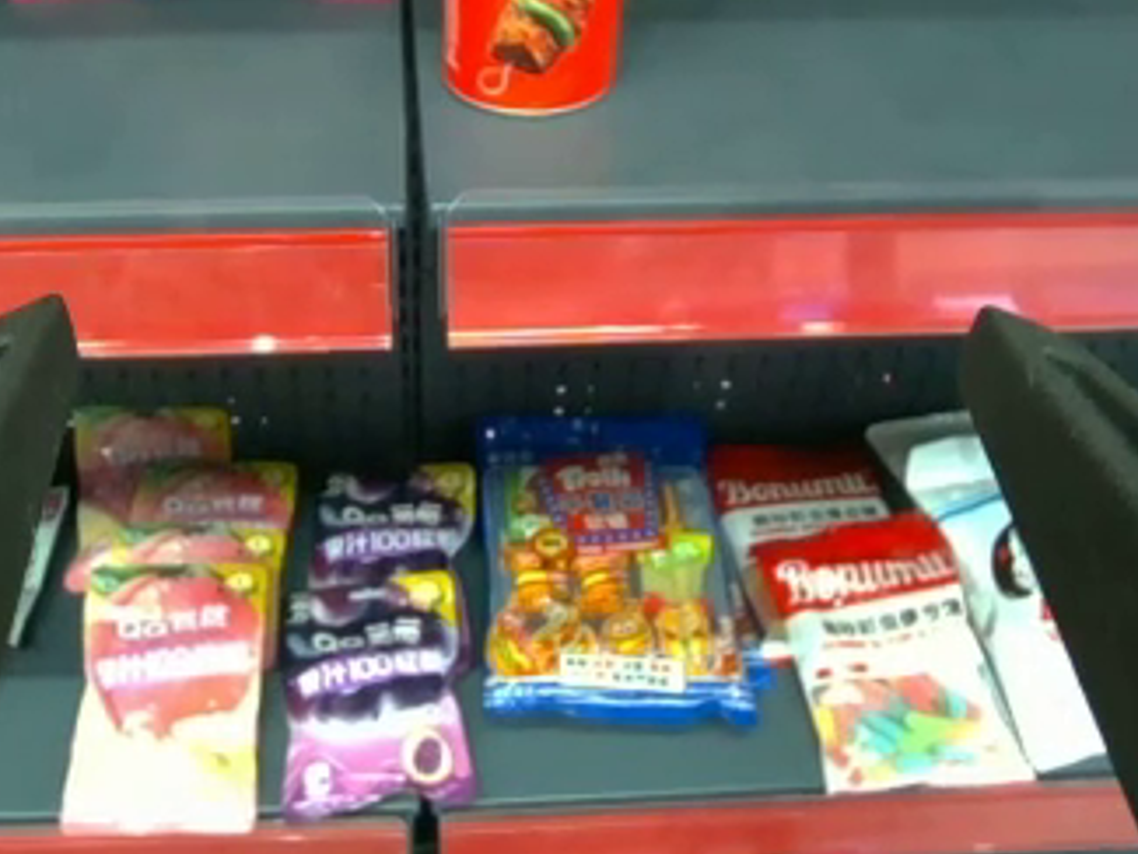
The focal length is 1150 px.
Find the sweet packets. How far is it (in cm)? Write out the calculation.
Pixel: (618, 568)
Edge pixels: (488, 570), (723, 570)
Size in the image = 723 - 488 = 235 px
Real size ≈ 15.1 cm
Distance from the camera = focal length * real size / size in the image = 1150 * 15.1 / 235 = 73.9 cm
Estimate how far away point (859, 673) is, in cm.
69.4
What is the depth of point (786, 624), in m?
0.716
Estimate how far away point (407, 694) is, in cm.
68.5
